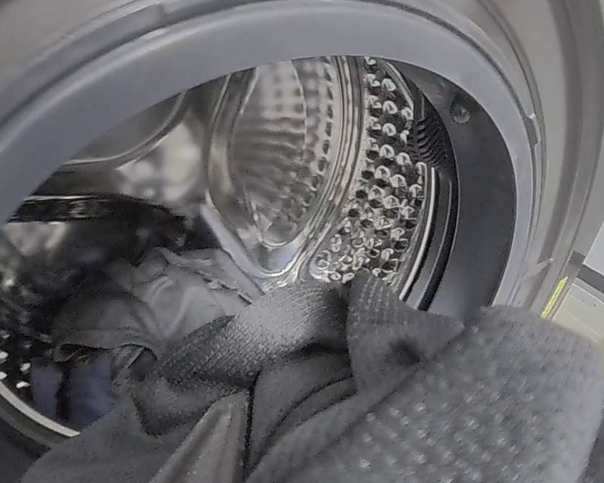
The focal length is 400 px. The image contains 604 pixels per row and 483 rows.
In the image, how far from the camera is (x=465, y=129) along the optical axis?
0.18 m

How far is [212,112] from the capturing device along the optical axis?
380 millimetres

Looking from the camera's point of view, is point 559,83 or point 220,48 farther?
point 559,83

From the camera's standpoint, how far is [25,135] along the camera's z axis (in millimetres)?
70

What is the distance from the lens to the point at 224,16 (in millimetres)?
80

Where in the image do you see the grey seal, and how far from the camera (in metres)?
(46, 128), 0.072 metres

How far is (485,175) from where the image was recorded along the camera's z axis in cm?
20.2

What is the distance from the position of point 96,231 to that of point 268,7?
1.279 ft

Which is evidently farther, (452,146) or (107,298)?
(107,298)

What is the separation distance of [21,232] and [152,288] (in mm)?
167

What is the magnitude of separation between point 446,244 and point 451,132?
0.10 m

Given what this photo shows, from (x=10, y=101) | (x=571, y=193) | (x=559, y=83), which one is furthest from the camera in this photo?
(x=571, y=193)

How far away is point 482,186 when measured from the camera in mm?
211

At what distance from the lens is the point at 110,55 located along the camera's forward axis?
0.238ft

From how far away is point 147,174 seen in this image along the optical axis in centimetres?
38.3

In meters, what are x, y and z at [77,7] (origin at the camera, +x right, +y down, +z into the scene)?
(-0.048, -0.049, 0.067)

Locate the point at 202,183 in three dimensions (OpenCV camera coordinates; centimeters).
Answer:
(-10.8, -6.3, 41.8)

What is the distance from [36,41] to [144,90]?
2.6cm
